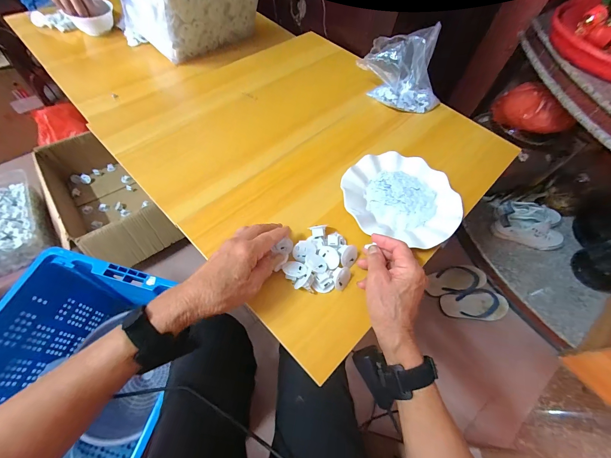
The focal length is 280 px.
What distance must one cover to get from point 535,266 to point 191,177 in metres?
1.182

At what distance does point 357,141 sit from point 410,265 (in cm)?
30.4

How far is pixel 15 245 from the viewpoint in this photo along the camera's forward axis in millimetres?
821

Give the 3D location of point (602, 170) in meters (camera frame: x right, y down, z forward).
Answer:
(1.120, -0.219, 1.061)

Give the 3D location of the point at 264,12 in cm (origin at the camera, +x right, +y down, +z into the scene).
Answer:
(-13.7, -72.3, 94.2)

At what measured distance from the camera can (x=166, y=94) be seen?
1.936 ft

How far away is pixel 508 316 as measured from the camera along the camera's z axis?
0.933m

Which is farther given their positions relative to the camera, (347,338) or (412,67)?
(412,67)

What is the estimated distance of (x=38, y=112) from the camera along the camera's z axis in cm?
101.7

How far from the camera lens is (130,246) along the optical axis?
0.868 meters

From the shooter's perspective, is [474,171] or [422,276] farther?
[474,171]

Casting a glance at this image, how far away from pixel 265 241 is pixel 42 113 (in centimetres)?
123.1

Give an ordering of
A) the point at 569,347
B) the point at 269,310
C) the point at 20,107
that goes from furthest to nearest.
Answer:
the point at 20,107 → the point at 569,347 → the point at 269,310

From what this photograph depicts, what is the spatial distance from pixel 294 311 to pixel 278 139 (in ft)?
1.078

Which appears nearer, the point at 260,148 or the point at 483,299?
the point at 260,148

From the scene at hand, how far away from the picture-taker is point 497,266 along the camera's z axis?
1.003m

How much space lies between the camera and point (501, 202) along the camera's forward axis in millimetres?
1147

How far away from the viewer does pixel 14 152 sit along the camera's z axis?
1124 millimetres

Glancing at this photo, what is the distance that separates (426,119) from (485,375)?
0.781 m

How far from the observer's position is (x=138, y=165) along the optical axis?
473 mm

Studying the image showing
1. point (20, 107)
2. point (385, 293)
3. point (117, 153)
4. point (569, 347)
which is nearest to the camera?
point (385, 293)

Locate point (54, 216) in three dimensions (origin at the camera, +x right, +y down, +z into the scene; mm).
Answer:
(-799, -38, 881)

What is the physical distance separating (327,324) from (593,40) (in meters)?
0.960
